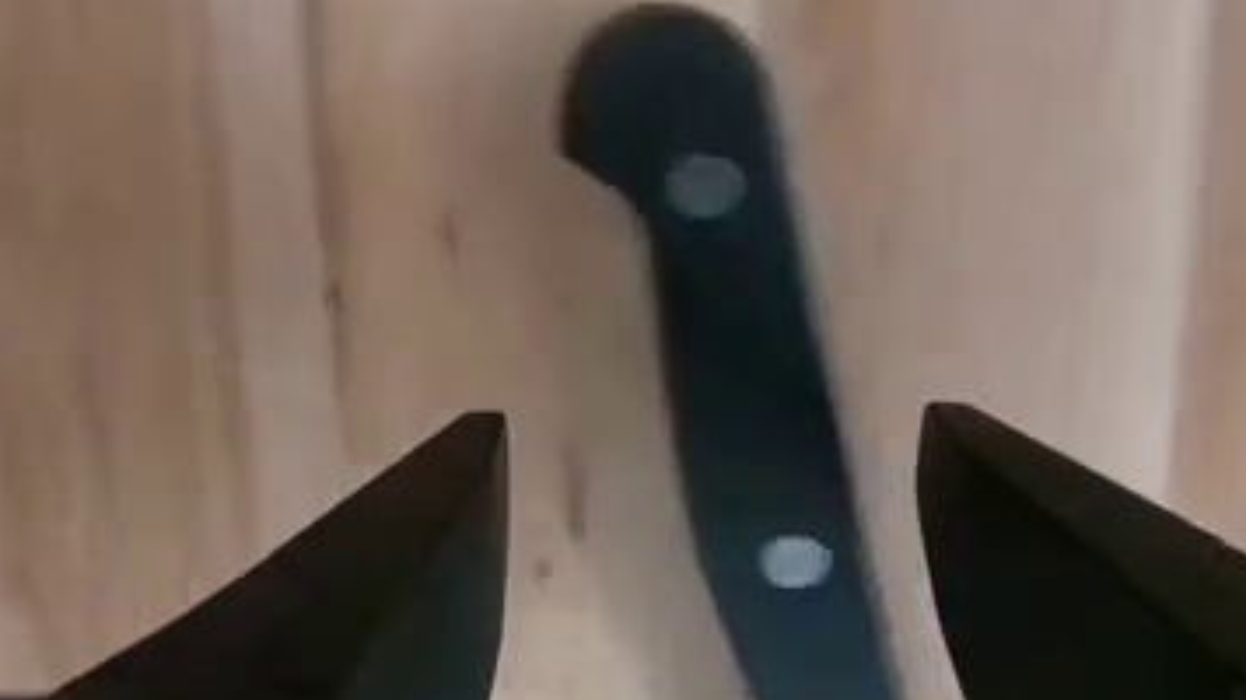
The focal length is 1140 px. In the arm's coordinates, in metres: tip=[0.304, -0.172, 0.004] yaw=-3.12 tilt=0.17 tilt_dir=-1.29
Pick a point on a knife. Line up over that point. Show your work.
Knife: pixel (757, 467)
Where the gripper would land: (707, 419)
Gap right in the picture ≈ 0.005 m
Gap up in the picture ≈ -0.005 m
Picture right, in the arm's axes = (cos(yaw), sin(yaw)) = (cos(-3.12), sin(-3.12)) = (-1.000, -0.022)
Picture up, in the arm's axes = (-sin(yaw), cos(yaw)) = (0.022, -1.000)
Move = gap right · picture right + gap up · picture up = 0.005 · (-1.000, -0.022) + (-0.005) · (0.022, -1.000) = (-0.005, 0.005) m
Goal = tip + move = (0.304, -0.172) + (-0.005, 0.005) = (0.299, -0.167) m
Distance to move = √((-0.005)² + 0.005²) = 0.007 m
Lined up before the move (within 0.02 m)? 0.007 < 0.02, so yes
